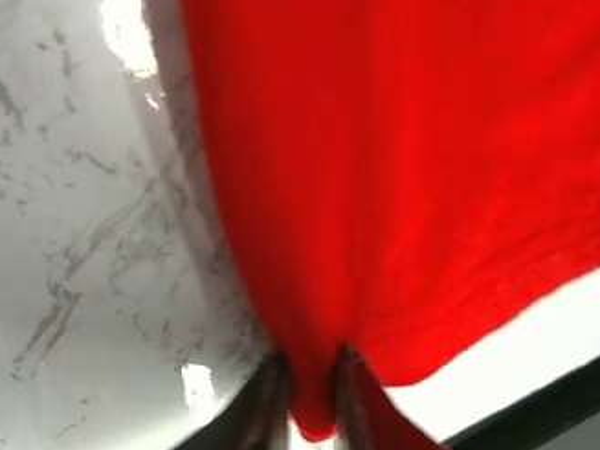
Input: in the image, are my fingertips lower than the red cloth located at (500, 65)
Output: yes
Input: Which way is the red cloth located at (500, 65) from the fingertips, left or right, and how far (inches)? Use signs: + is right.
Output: +1.4
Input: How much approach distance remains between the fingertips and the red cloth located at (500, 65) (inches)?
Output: 1.4
